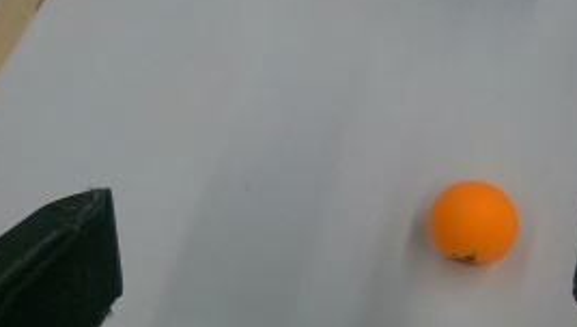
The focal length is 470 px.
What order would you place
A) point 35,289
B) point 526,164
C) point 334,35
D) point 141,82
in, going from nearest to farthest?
point 35,289 → point 526,164 → point 334,35 → point 141,82

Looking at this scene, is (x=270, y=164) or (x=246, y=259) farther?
(x=270, y=164)

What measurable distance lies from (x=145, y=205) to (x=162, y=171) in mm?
25

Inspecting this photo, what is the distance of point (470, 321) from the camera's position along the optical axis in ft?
0.715

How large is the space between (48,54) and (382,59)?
0.267 m

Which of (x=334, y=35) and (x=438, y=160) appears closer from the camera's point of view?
(x=438, y=160)

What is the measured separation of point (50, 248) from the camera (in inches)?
2.63

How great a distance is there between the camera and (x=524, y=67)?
0.876ft

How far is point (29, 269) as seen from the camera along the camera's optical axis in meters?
0.062

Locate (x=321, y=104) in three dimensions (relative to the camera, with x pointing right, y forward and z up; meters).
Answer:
(0.021, 0.294, 0.037)

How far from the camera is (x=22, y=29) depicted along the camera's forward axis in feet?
1.430

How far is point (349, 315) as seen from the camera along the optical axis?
0.235 m

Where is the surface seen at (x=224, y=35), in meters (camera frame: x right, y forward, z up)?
(-0.045, 0.342, 0.092)

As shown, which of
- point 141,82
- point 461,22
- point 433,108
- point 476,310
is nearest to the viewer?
point 476,310

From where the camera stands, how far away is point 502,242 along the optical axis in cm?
20.1

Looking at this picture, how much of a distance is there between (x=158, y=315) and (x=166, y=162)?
0.097m

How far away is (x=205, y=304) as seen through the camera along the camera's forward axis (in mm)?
258

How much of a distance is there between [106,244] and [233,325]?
18.4 centimetres

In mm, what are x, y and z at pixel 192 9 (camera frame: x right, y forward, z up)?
(-73, 362, 117)

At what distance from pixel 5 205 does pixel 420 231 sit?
0.278m

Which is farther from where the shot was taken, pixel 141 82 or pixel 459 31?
pixel 141 82

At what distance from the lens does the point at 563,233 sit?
22.3 cm

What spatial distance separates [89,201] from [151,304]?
207mm
